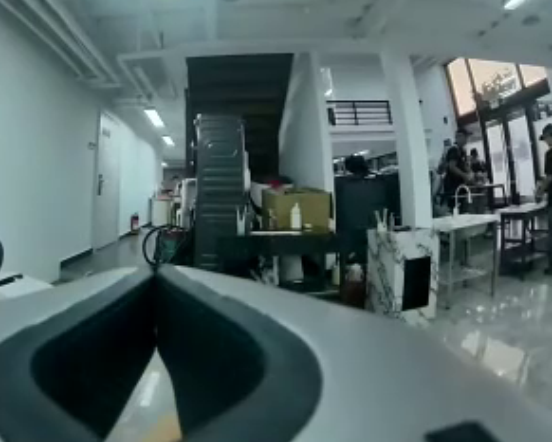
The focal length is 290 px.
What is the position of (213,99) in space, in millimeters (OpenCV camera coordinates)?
(-704, -1475, 3280)

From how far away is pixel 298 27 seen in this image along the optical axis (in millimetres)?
2692

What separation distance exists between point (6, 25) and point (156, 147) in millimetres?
4174

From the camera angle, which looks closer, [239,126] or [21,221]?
[21,221]

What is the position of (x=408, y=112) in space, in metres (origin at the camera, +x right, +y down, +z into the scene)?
(1.417, -1.002, 2.935)

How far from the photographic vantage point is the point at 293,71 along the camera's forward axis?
3438 millimetres

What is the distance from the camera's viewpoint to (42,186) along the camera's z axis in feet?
6.507

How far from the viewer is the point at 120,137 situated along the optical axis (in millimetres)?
4139

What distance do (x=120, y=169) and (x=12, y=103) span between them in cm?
295.9

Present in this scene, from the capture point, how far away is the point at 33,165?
70.67 inches

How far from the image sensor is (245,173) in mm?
2868

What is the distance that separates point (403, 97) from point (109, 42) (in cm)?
322.0

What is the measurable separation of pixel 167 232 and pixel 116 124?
216.0 centimetres

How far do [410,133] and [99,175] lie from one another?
3.765 meters

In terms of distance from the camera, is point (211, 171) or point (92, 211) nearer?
point (211, 171)

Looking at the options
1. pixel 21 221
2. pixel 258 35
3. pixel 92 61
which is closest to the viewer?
pixel 21 221

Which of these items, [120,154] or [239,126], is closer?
[239,126]

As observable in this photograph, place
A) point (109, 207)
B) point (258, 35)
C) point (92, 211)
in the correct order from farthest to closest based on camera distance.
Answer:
1. point (109, 207)
2. point (92, 211)
3. point (258, 35)

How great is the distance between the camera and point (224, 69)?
294.3cm

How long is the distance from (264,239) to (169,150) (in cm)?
407.2

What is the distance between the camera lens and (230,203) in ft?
9.314

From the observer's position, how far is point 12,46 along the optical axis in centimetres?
122.0

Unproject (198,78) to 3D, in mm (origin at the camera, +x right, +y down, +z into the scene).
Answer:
(-827, -1644, 2995)
